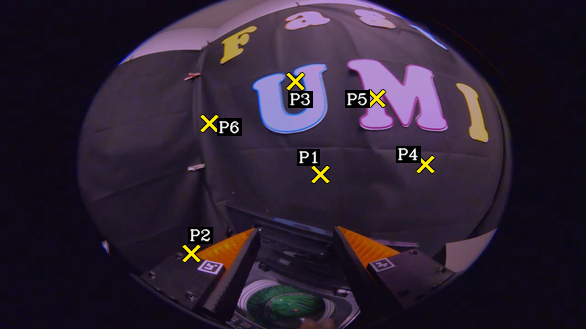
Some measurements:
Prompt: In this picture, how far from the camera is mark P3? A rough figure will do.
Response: 476 millimeters

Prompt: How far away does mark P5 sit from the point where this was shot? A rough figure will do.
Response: 386 millimeters

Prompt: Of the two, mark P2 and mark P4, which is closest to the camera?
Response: mark P4

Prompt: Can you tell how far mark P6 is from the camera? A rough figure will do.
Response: 712 millimeters

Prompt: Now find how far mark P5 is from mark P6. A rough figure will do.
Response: 823 millimeters

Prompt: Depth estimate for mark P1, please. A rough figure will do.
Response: 542 millimeters

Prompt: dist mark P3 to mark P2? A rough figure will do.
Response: 1318 millimeters

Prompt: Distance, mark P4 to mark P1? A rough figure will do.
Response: 392 millimeters

